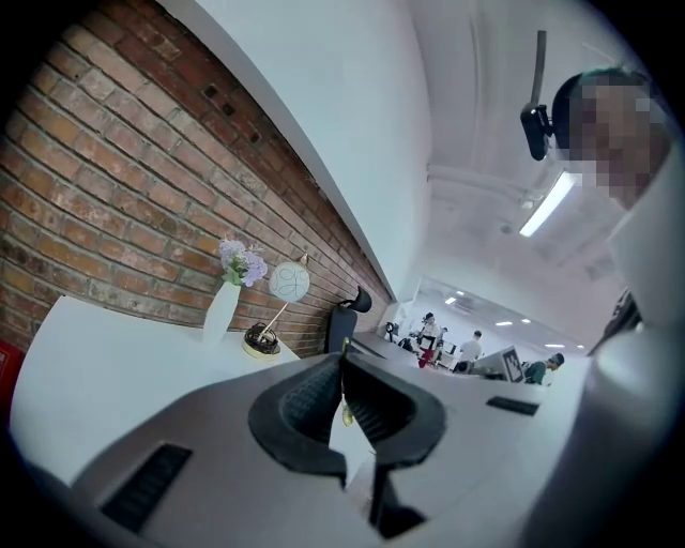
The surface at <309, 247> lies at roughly 77.0 centimeters from the camera.
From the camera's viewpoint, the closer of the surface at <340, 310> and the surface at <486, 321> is the surface at <340, 310>.
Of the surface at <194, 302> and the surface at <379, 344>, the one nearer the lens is the surface at <194, 302>.
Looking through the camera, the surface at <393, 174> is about 91.0 centimeters away.
